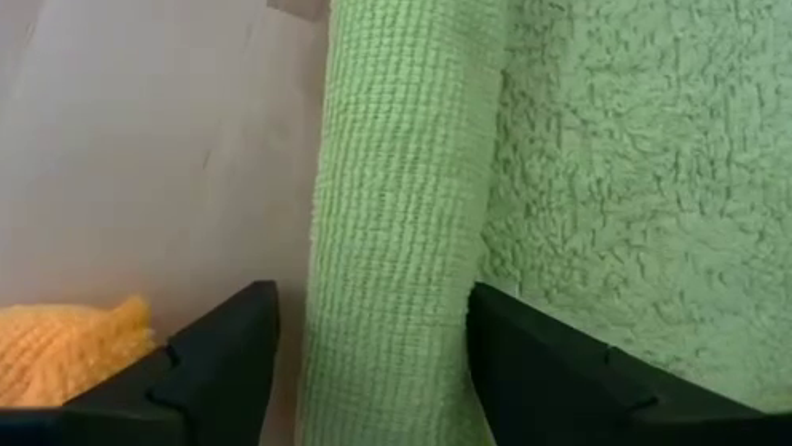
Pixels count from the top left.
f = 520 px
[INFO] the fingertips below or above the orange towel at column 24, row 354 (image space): above
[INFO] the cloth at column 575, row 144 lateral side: right
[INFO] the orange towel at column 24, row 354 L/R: left
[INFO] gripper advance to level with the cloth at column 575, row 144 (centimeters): 1.3
